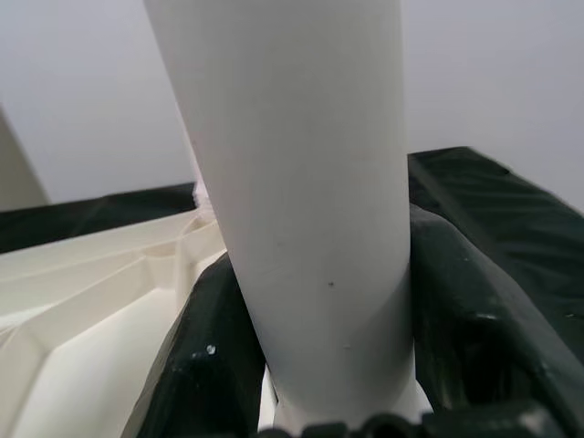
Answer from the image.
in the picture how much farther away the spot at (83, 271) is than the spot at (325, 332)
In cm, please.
23.6 cm.
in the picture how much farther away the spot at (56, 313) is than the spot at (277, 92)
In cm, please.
21.8 cm.
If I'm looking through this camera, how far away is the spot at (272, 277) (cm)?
6.2 cm.
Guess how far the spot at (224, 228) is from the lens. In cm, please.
6.4 cm.
